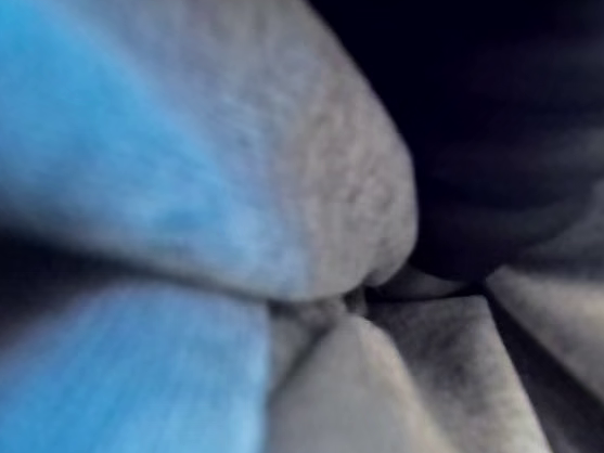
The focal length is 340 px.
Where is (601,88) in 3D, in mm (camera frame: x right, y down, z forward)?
(49, -22, 57)

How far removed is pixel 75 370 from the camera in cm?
3.9

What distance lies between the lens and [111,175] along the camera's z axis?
0.139 feet

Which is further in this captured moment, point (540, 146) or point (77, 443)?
point (540, 146)

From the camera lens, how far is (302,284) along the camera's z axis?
6.2 centimetres

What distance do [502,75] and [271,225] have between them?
0.045 m

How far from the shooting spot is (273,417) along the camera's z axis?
1.82 inches

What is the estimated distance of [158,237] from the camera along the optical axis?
48mm

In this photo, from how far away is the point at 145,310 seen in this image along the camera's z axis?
0.047m

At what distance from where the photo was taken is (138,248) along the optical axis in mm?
49

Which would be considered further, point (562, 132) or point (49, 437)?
point (562, 132)

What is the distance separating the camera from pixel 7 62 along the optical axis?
3.4cm

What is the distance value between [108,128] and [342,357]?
0.159 feet

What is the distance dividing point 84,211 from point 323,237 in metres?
0.037

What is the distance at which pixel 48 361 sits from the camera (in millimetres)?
40

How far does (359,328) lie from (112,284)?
1.72 inches

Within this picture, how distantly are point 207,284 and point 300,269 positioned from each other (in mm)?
16

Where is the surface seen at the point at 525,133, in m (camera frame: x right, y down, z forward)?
(0.041, -0.017, 0.064)

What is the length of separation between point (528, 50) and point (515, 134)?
1.5 cm

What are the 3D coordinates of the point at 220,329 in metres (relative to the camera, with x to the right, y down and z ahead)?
(-0.012, 0.016, 0.051)
